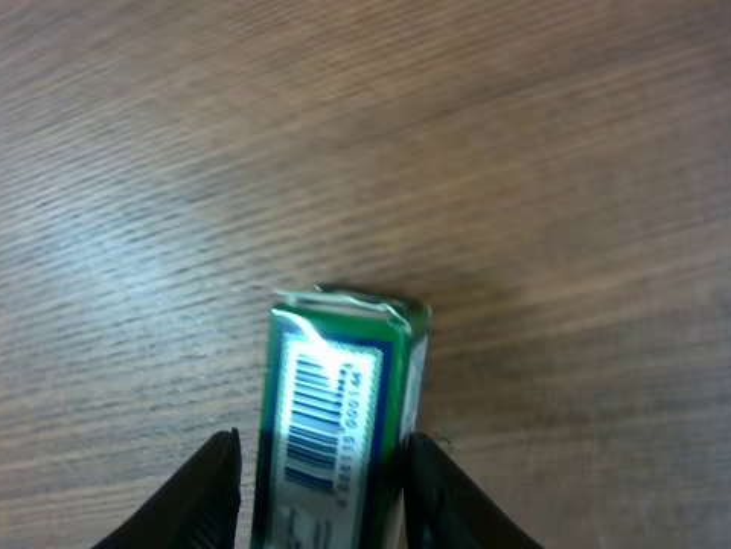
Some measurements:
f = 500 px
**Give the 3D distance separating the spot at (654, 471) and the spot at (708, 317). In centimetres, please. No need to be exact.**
3 cm.

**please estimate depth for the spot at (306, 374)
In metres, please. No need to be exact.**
0.08 m.

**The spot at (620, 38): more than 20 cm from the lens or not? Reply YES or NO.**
NO.

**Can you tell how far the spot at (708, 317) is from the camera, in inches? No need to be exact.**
4 in.

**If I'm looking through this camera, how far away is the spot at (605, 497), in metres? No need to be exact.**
0.11 m.

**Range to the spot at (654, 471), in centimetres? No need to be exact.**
11 cm.

